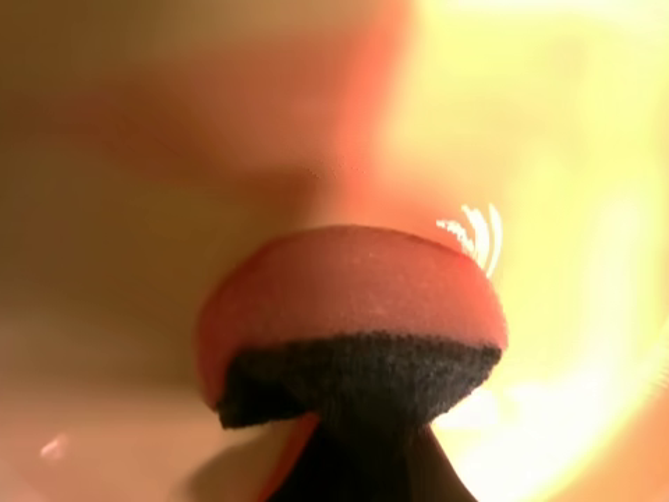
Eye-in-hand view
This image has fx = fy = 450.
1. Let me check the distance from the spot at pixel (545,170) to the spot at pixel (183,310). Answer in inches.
2.6 in
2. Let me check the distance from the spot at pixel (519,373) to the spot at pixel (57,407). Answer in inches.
3.6 in
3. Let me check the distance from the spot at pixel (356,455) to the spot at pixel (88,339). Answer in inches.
1.8 in
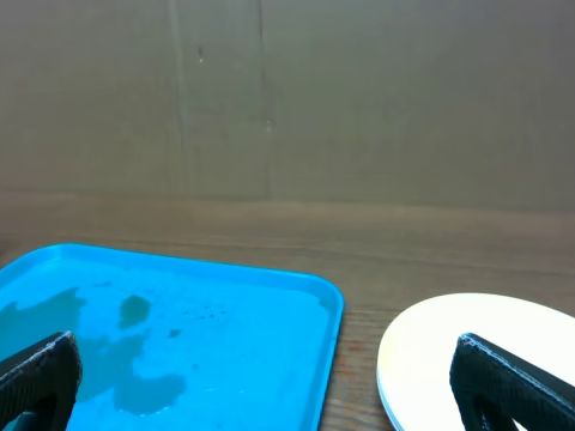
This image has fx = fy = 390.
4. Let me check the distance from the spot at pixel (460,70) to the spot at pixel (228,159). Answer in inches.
14.5 in
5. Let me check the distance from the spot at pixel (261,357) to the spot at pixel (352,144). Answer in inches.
14.6 in
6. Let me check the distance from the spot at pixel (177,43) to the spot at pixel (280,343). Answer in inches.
18.9 in
